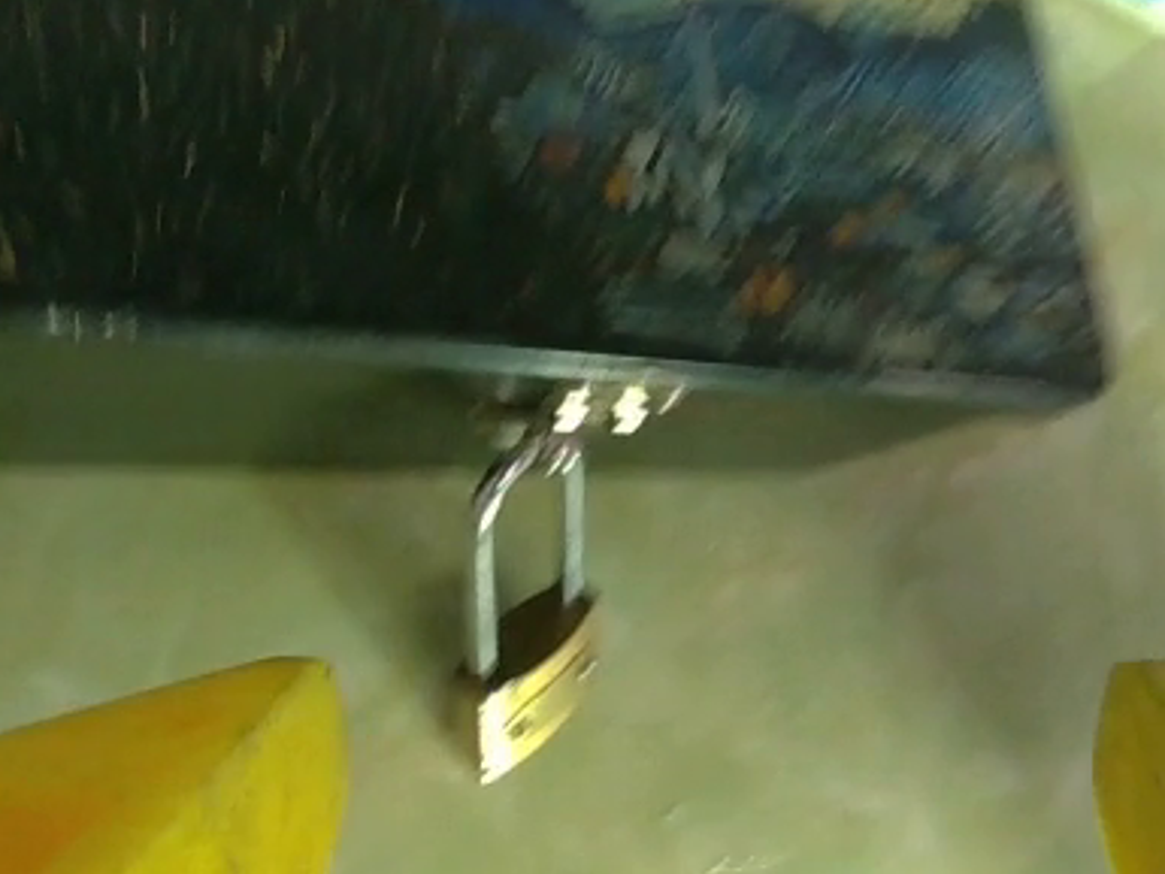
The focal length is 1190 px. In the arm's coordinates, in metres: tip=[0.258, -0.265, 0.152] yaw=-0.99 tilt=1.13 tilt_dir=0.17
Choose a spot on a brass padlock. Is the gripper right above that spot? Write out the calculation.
Brass padlock: pixel (528, 666)
Where the gripper would land: (411, 705)
Error right in the image ≈ 0.049 m
Error up in the image ≈ 0.016 m
Image right, in the arm's axes = (cos(yaw), sin(yaw)) = (cos(-0.99), sin(-0.99)) = (0.549, -0.836)
Image up, in the arm's axes = (-sin(yaw), cos(yaw)) = (0.836, 0.549)
Move = error right * image right + error up * image up = 0.049 * (0.549, -0.836) + 0.016 * (0.836, 0.549) = (0.040, -0.032) m
New position = tip + move = (0.258, -0.265) + (0.040, -0.032) = (0.298, -0.297) m
Distance to move = sqrt(0.040^2 + (-0.032)^2) = 0.051 m
Lined up (within 0.02 m)? 0.051 >= 0.02, so no
